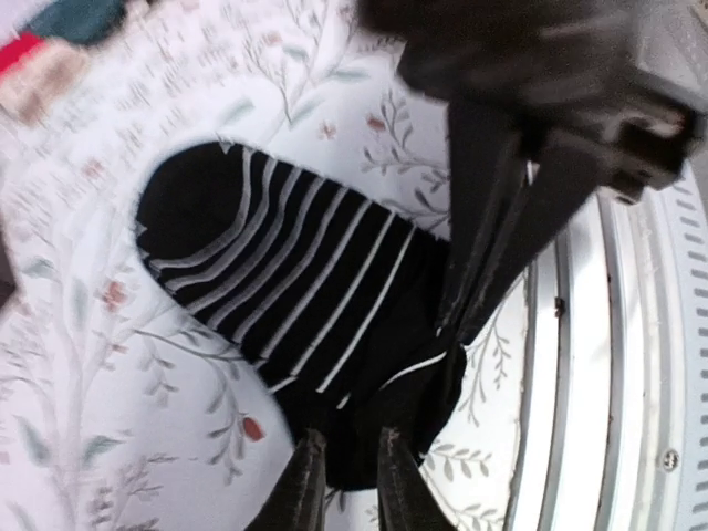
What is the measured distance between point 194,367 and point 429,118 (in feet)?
0.541

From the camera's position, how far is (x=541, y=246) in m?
0.099

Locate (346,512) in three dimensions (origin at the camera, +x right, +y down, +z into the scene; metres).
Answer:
(-0.001, 0.092, 0.117)

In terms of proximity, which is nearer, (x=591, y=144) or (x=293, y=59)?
(x=591, y=144)

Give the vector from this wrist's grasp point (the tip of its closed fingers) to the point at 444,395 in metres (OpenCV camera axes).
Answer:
(0.032, -0.005, 0.029)

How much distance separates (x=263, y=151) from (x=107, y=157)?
3.99 inches

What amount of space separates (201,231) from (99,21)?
0.851ft

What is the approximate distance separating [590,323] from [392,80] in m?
0.165

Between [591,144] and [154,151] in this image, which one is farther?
[154,151]

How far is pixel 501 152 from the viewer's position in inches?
3.79

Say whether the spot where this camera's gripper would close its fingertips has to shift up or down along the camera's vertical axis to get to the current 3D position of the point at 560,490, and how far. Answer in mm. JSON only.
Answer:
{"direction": "down", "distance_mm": 39}

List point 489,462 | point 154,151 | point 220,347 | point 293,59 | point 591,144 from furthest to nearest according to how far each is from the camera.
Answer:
point 293,59, point 154,151, point 220,347, point 489,462, point 591,144

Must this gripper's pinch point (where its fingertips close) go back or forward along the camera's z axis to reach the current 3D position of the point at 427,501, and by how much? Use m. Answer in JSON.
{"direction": "back", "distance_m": 0.032}

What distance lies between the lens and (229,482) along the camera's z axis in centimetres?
12.2

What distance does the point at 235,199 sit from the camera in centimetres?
16.7

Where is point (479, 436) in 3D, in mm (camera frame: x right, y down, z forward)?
(49, 66, 127)

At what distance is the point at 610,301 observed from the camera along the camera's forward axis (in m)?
0.146

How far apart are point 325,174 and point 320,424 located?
0.110 m

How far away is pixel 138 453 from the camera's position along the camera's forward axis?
126 mm

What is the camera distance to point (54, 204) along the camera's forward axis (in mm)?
177

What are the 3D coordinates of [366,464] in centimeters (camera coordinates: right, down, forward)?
(0.6, 7.1, 11.9)

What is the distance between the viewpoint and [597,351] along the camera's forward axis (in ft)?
0.447

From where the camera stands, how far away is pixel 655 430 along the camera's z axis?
11.7 centimetres

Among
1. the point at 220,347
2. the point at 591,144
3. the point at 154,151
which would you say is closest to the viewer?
the point at 591,144

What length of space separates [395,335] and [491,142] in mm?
75

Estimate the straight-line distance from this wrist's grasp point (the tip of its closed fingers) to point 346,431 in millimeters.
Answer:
34

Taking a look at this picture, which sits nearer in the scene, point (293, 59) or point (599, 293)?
point (599, 293)
